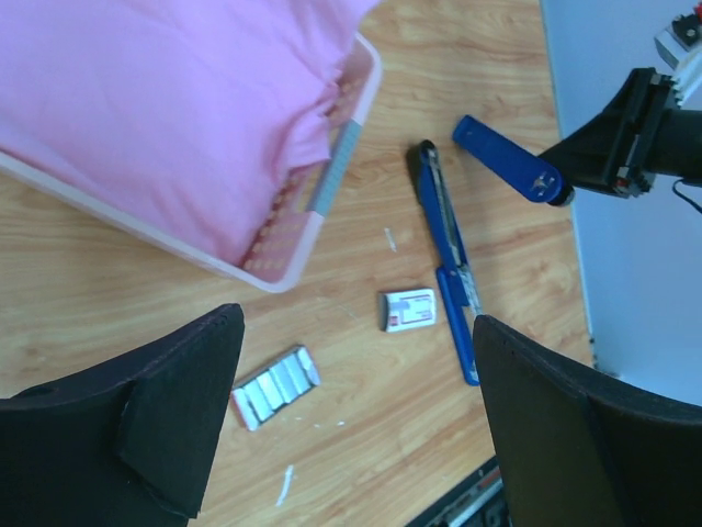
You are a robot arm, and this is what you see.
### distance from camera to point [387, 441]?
43.6 cm.

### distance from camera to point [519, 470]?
10.4 cm.

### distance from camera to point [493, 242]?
55.0 cm.

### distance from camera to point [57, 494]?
6.3 cm.

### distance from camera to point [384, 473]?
43.2 cm.

